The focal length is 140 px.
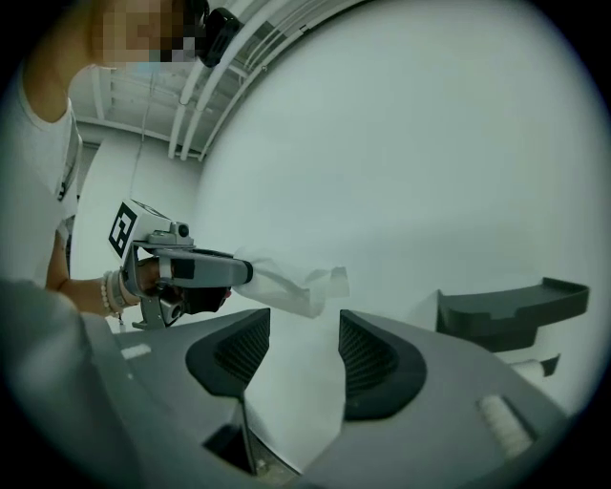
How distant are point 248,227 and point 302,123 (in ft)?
1.100

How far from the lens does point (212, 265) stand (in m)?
0.122

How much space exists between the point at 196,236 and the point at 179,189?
0.958 metres

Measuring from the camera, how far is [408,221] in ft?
0.509

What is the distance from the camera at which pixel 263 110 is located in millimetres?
514

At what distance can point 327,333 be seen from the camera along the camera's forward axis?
21.1 centimetres

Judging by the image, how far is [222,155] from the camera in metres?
0.804

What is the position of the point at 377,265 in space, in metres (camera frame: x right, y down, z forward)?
(0.094, 0.032, 0.176)

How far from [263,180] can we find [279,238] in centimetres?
20.5

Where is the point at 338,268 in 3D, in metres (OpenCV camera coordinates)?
(0.049, 0.041, 0.212)

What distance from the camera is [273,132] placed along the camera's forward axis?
41.0 centimetres

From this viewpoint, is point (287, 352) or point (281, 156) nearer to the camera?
point (287, 352)

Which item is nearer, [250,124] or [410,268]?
[410,268]

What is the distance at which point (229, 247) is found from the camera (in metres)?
0.509

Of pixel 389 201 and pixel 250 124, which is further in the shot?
pixel 250 124

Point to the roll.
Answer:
(292, 286)

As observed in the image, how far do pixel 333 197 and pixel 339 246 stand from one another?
85 millimetres

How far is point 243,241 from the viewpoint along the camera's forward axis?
1.443 ft

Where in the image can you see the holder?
(512,310)
